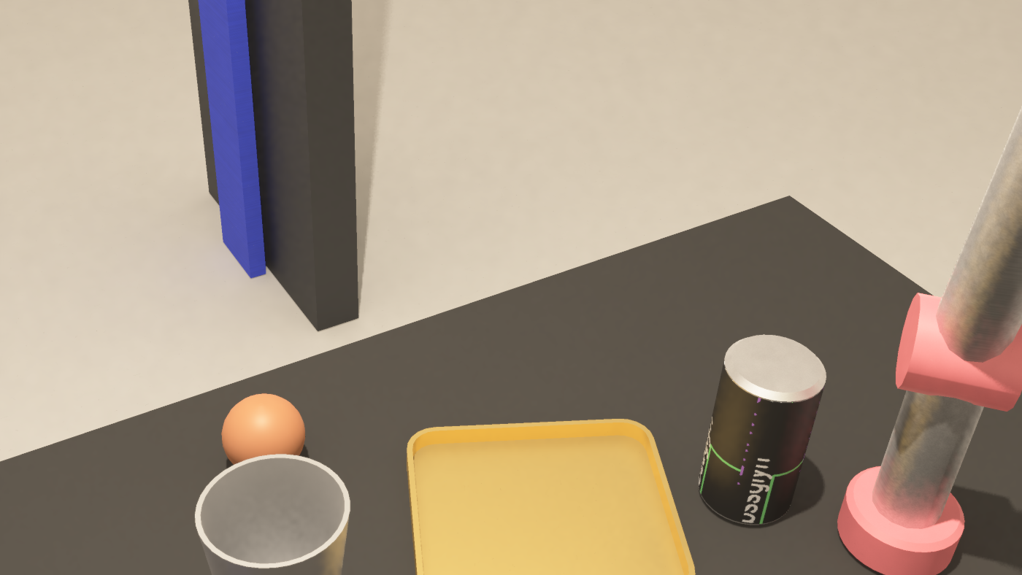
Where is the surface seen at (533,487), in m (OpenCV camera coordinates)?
(0.016, 0.140, 0.846)

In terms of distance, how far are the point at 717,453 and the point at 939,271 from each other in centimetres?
201.8

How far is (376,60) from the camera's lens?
3318 mm

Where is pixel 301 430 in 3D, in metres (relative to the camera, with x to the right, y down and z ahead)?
(-0.144, 0.099, 0.829)

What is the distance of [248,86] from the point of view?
2241mm

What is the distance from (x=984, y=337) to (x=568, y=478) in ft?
0.998

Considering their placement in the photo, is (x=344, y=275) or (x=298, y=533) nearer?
(x=298, y=533)

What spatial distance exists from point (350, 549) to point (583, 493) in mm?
166

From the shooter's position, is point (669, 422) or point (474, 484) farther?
point (669, 422)

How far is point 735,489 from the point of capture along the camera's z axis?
81.4cm

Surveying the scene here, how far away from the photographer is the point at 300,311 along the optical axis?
2413mm

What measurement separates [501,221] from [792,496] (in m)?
1.917

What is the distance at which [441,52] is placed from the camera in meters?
3.385

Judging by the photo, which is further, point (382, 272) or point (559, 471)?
point (382, 272)

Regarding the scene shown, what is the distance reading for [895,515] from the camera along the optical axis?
0.792 metres

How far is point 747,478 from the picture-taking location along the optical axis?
80.4 centimetres

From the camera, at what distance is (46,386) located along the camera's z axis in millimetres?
2196
